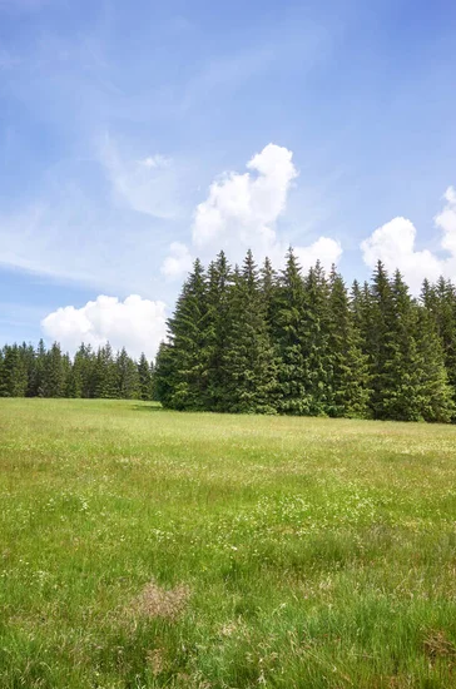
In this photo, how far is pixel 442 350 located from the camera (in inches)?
2339

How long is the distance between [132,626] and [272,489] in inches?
308

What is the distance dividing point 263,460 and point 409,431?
20255mm

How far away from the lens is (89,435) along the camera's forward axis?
23596 mm

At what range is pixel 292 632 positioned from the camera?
12.4 feet

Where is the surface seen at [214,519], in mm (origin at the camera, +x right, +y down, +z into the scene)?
(-284, 3791, 9075)

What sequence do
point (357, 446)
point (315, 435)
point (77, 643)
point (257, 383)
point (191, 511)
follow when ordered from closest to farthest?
point (77, 643) → point (191, 511) → point (357, 446) → point (315, 435) → point (257, 383)

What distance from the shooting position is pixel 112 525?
329 inches

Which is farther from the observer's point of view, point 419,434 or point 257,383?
point 257,383

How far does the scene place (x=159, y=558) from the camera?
675 centimetres

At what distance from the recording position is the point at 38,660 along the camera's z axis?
3691 millimetres

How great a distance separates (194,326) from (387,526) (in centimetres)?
5446

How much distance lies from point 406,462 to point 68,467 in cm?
1276

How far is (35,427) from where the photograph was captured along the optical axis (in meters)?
26.3

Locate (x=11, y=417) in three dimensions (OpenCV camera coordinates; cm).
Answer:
(-1723, 584, 3322)

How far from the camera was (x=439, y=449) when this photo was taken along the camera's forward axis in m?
21.2

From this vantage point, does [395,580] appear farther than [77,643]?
Yes

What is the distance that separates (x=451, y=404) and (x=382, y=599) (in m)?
58.2

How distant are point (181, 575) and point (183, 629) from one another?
5.71 feet

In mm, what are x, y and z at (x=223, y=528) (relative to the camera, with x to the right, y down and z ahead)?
(-87, 3694, 8424)

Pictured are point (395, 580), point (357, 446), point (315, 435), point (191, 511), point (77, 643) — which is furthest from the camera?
point (315, 435)

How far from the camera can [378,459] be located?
17.8m

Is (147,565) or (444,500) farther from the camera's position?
(444,500)
